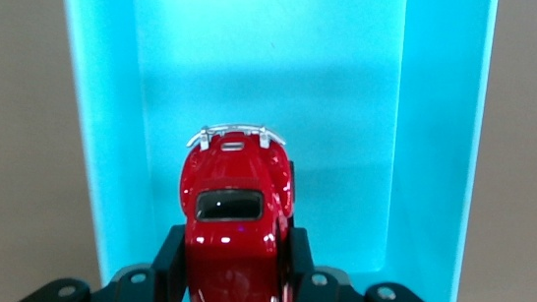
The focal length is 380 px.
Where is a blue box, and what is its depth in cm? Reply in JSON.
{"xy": [324, 14], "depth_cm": 31.2}
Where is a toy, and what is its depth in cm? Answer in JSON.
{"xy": [236, 179], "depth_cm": 13.9}
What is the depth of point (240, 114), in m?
0.327
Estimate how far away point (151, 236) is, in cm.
33.5
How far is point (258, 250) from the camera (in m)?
0.133
